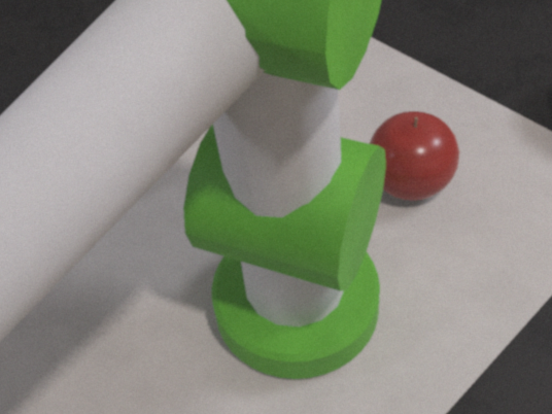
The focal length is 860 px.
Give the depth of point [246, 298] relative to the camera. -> 67.5 cm
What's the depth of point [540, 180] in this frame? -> 77.4 cm
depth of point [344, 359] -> 66.1 cm
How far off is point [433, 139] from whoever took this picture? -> 72.0 cm
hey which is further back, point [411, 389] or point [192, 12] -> point [411, 389]
